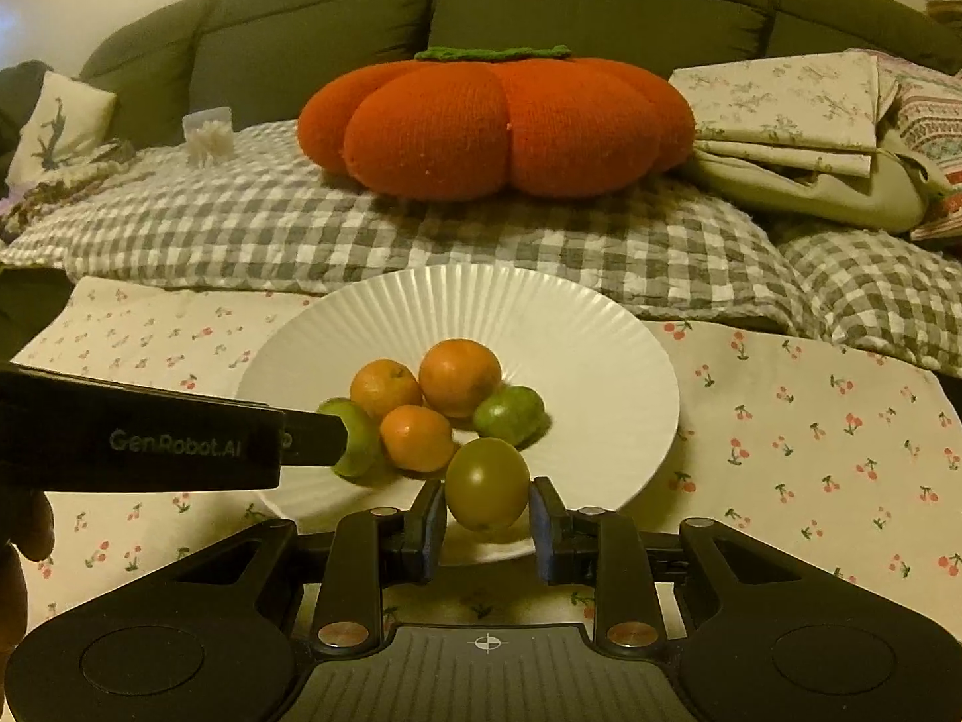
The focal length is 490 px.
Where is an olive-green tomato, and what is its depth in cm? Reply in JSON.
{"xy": [486, 492], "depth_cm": 13.4}
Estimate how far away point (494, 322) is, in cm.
29.8
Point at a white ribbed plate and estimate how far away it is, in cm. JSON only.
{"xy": [593, 337], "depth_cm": 27.0}
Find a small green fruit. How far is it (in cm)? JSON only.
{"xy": [508, 416], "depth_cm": 22.7}
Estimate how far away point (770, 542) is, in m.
0.19
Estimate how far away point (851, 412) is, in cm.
24.5
